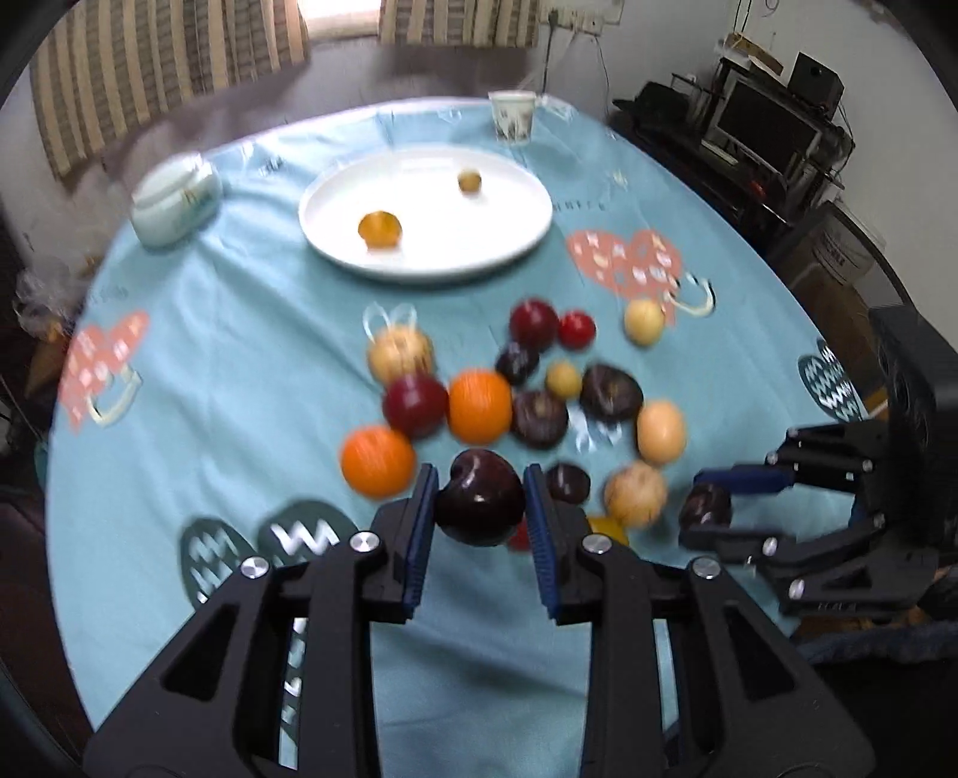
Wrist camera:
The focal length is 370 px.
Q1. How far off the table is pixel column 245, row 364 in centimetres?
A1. It's 0.0 centimetres up.

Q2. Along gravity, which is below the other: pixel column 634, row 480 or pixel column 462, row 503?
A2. Pixel column 634, row 480 is lower.

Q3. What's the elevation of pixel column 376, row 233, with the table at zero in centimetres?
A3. It's 2.5 centimetres up.

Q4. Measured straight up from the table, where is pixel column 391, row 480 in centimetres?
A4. Its height is 2.3 centimetres.

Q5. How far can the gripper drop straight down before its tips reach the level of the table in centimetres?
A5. The tips are 9.3 centimetres up.

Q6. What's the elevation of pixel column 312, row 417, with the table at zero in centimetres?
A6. Its height is 0.0 centimetres.

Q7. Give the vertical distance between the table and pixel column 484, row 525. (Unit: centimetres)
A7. It's 10.6 centimetres up.

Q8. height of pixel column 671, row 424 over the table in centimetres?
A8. It's 2.9 centimetres up.

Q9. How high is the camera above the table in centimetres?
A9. It's 22.3 centimetres up.

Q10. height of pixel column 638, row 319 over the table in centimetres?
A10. Its height is 2.1 centimetres.

